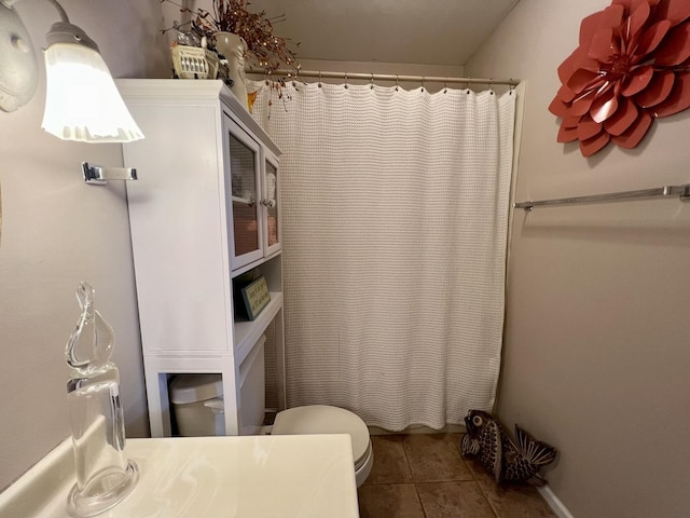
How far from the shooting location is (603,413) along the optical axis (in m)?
0.97

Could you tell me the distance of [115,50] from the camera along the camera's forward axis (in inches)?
25.5

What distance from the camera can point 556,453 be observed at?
1.17 metres

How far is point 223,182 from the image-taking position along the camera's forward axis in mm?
646

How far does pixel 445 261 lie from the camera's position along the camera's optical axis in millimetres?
1461

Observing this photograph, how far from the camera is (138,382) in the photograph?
72 cm

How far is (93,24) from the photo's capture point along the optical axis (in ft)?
1.94

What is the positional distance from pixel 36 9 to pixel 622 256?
158 centimetres

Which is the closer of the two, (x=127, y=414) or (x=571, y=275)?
(x=127, y=414)

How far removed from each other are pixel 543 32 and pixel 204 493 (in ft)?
6.52

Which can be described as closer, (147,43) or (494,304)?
(147,43)

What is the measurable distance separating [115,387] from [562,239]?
1.52 metres

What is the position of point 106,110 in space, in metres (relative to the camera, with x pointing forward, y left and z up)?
(0.45, 0.40, 0.25)

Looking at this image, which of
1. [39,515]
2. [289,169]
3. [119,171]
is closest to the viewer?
[39,515]

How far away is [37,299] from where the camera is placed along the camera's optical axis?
476 millimetres

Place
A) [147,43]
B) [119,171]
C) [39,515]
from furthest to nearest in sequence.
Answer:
[147,43], [119,171], [39,515]

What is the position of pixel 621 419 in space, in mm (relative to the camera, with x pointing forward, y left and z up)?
(909, -927, -537)

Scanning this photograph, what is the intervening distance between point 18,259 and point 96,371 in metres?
0.22

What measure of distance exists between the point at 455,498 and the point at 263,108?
2.03 meters

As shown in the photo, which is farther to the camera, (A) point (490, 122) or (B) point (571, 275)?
(A) point (490, 122)

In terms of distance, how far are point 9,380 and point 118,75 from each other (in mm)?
675

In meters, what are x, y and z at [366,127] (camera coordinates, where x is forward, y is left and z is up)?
(1.35, -0.10, 0.65)

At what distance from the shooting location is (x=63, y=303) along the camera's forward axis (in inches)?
20.6
